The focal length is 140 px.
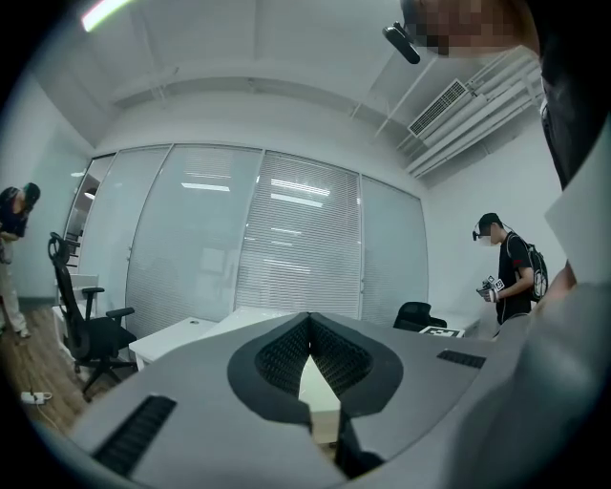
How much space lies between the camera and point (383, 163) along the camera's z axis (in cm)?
162.6

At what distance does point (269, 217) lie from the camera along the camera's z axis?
3.795 ft

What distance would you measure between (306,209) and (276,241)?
39.0 cm

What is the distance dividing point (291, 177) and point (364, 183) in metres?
0.799

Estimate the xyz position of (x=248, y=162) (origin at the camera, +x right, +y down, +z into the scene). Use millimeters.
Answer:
(-548, -767, 1203)

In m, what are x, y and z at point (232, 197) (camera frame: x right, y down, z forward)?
(-0.628, -0.395, 1.109)

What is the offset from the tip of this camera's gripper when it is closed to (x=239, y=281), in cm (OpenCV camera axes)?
(-51.6, 22.9, 89.6)

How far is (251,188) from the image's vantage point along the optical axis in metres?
1.164

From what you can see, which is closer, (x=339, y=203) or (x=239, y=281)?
(x=239, y=281)

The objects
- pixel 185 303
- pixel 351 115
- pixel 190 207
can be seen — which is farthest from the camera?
pixel 351 115

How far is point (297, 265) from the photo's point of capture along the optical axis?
113.1 cm

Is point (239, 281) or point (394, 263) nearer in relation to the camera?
point (239, 281)

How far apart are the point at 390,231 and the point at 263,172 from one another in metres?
1.427

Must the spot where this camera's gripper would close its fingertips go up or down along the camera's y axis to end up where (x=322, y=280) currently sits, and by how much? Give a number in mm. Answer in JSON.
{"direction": "down", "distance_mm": 246}

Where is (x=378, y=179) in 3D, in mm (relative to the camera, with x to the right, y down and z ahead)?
(845, -763, 1509)

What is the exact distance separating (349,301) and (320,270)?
382 mm

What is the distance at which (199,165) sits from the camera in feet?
3.529

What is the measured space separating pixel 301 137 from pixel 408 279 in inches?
77.43

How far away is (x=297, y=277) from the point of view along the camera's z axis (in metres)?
1.112

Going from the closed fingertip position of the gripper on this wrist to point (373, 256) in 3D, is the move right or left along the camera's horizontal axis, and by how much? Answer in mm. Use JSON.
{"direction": "right", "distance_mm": 634}

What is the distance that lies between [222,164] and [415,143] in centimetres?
264.2

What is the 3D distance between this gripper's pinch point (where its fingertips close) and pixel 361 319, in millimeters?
1301

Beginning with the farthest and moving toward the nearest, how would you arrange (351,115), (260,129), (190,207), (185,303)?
(351,115) > (260,129) > (190,207) > (185,303)

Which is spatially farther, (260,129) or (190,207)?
(260,129)

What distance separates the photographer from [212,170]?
110.4cm

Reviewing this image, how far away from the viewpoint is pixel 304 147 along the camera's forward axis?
4.492ft

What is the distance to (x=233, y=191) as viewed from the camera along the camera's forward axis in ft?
3.672
